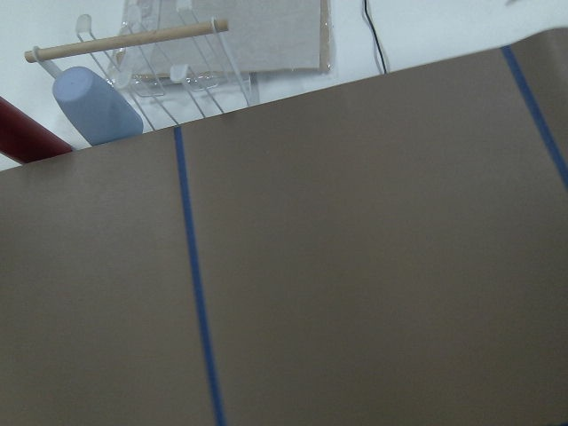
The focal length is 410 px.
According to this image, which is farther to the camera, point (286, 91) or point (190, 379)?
point (286, 91)

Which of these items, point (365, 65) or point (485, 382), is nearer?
point (485, 382)

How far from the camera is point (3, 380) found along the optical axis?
1.408 ft

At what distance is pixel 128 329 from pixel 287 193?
214mm

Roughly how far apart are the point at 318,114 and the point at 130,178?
0.223m

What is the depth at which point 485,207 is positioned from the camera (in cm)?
39.4

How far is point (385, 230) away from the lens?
0.405 metres

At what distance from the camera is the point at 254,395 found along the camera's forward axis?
15.20 inches

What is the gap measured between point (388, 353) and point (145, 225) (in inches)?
11.06

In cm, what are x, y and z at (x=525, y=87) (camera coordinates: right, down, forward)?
(24.3, -12.9, 41.4)

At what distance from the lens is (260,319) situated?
1.325 feet

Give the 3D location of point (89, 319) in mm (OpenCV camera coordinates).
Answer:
(-204, 109, 432)

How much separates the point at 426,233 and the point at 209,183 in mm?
231

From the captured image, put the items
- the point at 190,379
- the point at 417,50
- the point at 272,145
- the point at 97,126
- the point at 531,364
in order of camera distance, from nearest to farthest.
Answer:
the point at 531,364, the point at 190,379, the point at 272,145, the point at 97,126, the point at 417,50

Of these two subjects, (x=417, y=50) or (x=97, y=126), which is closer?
(x=97, y=126)

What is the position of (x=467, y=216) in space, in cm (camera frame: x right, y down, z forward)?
(17.5, 0.1, 39.4)

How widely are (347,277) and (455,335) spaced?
108 millimetres

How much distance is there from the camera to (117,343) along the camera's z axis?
1.378 feet

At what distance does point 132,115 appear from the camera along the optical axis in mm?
504

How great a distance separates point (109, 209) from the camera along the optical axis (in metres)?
0.463

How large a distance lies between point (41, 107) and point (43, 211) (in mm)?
221

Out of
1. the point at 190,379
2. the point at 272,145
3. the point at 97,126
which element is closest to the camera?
the point at 190,379

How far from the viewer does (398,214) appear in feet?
1.335
